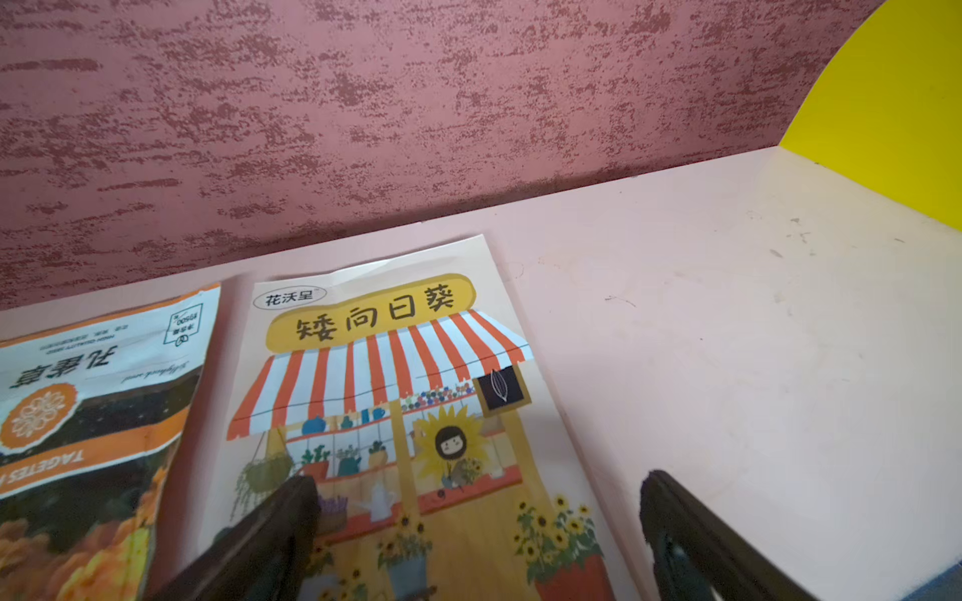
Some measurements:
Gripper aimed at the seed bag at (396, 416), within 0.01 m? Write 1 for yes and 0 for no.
0
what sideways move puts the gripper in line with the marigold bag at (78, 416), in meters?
Something like 0.140 m left.
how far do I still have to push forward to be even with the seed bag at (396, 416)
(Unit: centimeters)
That'd be 2.6 cm.
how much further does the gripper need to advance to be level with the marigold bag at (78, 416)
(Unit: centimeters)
Roughly 2.6 cm.
